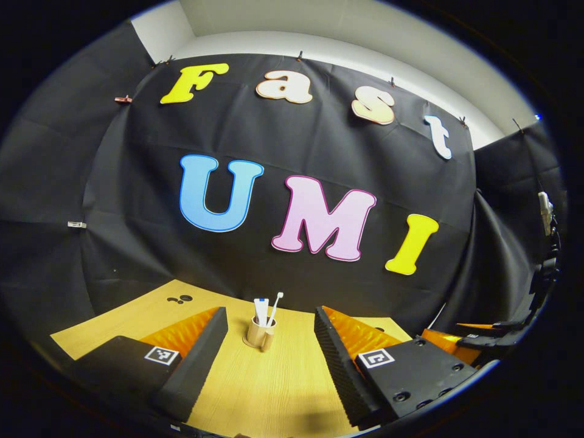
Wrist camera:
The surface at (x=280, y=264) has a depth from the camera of 74 centimetres.
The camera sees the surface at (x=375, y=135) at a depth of 69 centimetres.
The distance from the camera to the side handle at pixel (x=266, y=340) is 45 centimetres.
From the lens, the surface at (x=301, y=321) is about 70 centimetres away.
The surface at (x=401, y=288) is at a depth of 76 centimetres.
